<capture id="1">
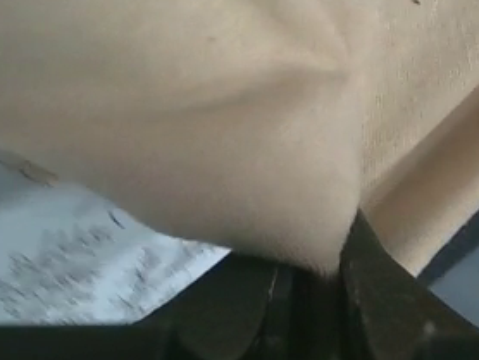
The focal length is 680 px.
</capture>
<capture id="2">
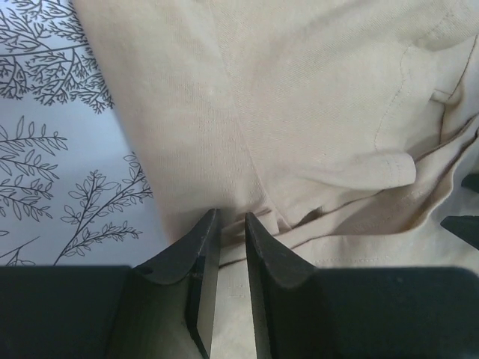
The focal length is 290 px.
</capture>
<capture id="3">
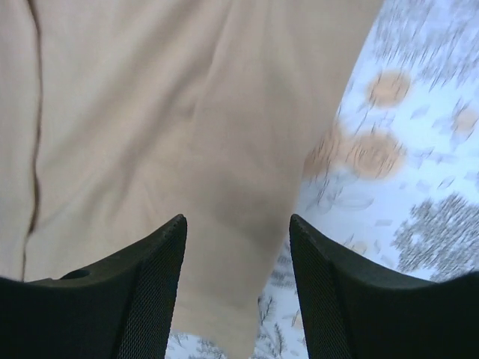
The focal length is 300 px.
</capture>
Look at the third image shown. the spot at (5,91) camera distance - 8.7 inches.
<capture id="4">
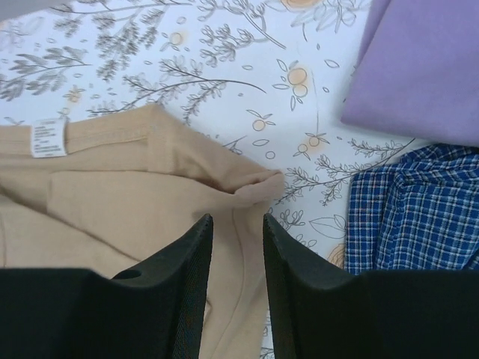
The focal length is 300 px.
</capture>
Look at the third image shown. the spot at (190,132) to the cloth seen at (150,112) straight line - 1.2 inches.
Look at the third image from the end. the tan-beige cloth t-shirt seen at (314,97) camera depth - 6.2 inches.
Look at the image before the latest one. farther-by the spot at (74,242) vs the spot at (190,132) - 1.8 inches.
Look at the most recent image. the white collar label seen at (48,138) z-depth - 9.4 inches.
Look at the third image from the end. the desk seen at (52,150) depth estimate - 4.7 inches.
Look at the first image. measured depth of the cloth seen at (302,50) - 5.2 inches.
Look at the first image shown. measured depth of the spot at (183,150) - 4.6 inches.
